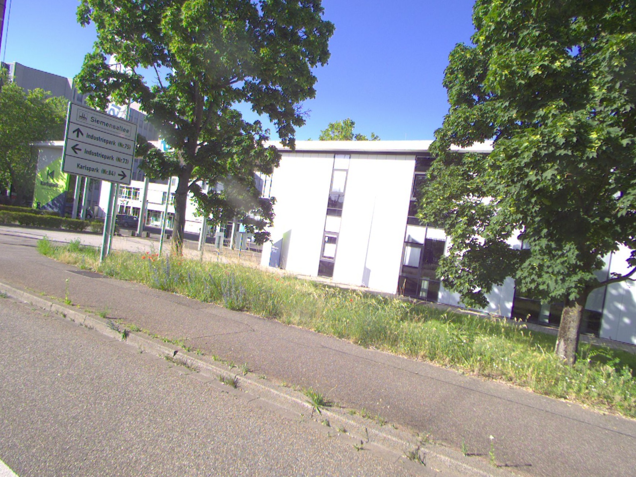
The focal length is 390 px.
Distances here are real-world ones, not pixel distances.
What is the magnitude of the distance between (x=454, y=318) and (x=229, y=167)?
1156 centimetres

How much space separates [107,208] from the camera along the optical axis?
80.5 meters

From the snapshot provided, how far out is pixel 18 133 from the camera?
4601cm

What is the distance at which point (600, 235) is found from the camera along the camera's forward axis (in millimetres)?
6427

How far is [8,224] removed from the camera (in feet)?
90.4

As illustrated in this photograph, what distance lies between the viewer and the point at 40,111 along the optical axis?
47.3 metres

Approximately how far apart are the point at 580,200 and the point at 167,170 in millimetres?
12433

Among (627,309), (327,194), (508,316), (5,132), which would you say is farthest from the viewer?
(5,132)

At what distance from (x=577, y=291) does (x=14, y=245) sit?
18214mm

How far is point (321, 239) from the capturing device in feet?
82.0

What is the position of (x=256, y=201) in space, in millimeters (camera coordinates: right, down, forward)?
(-2307, -1334, 14863)

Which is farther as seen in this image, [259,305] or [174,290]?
[174,290]

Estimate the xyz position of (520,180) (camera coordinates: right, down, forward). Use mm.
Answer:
(2662, -737, 5099)

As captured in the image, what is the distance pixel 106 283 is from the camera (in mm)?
9128

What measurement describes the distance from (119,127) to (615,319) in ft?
66.3

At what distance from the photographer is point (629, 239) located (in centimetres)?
589

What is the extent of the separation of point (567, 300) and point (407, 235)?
45.9ft

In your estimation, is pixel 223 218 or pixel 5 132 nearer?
pixel 223 218

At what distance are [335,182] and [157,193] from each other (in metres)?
61.2

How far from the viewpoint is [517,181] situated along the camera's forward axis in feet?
16.8

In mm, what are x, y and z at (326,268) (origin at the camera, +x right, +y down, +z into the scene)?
(599, 2110, 28596)

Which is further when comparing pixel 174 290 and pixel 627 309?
pixel 627 309

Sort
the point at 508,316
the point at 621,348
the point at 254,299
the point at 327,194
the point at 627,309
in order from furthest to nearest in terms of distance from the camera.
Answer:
the point at 327,194
the point at 508,316
the point at 627,309
the point at 621,348
the point at 254,299
